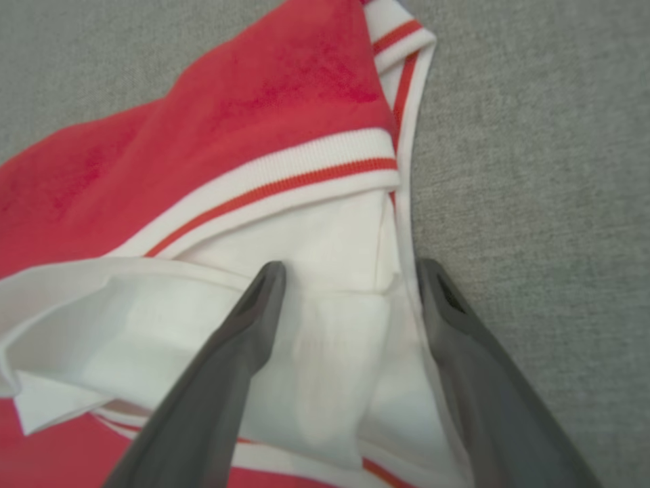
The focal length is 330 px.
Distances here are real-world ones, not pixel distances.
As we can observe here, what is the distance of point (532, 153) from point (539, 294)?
3.7 centimetres

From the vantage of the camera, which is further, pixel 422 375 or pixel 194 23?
pixel 194 23

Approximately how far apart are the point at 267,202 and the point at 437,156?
0.168 feet

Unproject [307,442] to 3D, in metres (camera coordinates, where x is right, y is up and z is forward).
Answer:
(-0.005, -0.054, 0.091)

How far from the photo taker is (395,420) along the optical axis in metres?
0.088

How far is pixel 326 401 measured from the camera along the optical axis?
90mm

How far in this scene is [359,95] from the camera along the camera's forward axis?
0.313 feet

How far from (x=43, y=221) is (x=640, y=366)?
0.208m

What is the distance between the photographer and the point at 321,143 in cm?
9.6

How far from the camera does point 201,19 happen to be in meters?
0.131

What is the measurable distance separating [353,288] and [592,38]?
0.093m

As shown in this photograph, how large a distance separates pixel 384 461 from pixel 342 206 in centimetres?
7.1

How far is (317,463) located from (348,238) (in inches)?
2.51

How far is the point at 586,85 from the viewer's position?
82 millimetres

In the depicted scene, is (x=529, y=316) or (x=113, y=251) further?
(x=113, y=251)

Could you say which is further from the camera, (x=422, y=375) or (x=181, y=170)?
(x=181, y=170)

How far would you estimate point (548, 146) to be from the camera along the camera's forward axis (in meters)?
0.085

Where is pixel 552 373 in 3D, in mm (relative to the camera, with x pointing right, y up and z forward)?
(59, -33, 83)

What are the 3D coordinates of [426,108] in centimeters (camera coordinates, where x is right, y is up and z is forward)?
(3.0, 4.0, 9.7)

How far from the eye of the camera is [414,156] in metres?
0.097

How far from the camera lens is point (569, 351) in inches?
3.22
